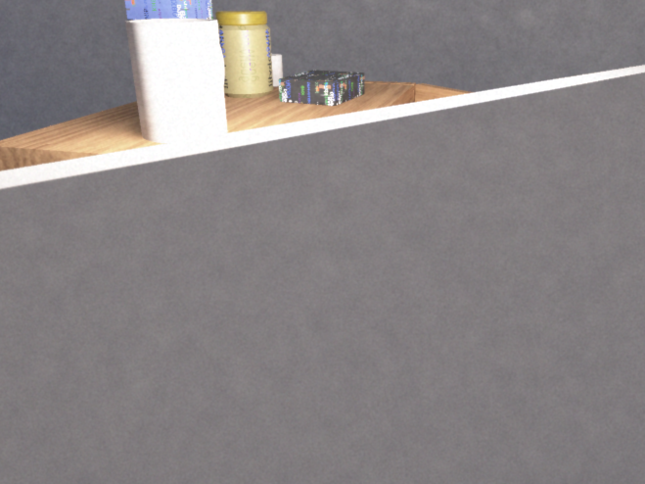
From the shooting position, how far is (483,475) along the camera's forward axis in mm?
429

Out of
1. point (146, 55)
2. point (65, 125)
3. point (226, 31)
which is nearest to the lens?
point (146, 55)

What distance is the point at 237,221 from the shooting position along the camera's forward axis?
0.233 metres

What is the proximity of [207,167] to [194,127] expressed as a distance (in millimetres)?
326

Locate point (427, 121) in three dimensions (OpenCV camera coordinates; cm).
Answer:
(5.0, -5.8, 28.1)

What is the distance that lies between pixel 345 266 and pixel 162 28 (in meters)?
0.318

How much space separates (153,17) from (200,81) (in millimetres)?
142

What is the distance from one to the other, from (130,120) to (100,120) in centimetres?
3.1

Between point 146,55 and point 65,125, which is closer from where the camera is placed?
point 146,55

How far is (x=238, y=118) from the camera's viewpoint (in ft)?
2.064

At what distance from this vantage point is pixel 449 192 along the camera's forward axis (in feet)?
1.008

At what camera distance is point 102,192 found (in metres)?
0.198

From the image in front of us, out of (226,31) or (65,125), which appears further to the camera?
(226,31)

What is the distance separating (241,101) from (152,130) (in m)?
0.209

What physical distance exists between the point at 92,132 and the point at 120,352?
0.409 metres

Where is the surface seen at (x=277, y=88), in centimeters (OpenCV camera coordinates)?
(-6.1, -20.9, 81.0)

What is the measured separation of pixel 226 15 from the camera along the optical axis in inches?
27.74

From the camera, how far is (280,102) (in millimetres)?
712

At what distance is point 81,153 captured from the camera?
504 mm

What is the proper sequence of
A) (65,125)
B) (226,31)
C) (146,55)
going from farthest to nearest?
1. (226,31)
2. (65,125)
3. (146,55)

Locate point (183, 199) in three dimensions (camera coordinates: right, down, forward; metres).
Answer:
(-0.050, -0.015, 0.216)

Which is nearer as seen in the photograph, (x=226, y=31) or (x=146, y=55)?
(x=146, y=55)

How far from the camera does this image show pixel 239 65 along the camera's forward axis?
2.366 ft
